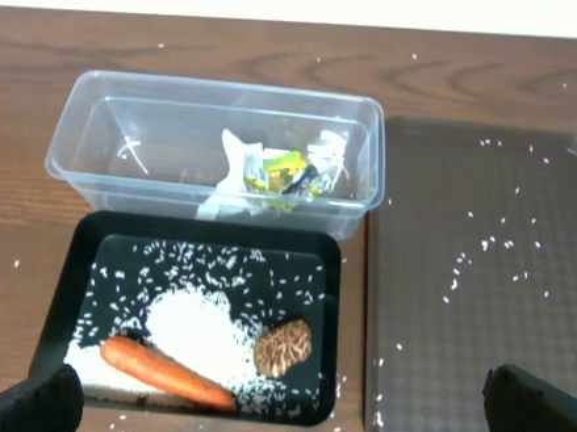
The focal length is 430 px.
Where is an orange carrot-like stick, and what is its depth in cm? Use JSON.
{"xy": [124, 353], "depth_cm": 39.1}
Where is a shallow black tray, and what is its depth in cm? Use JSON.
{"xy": [107, 229], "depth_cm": 45.8}
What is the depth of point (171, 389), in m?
0.390
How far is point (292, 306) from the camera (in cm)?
44.4
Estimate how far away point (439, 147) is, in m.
0.537
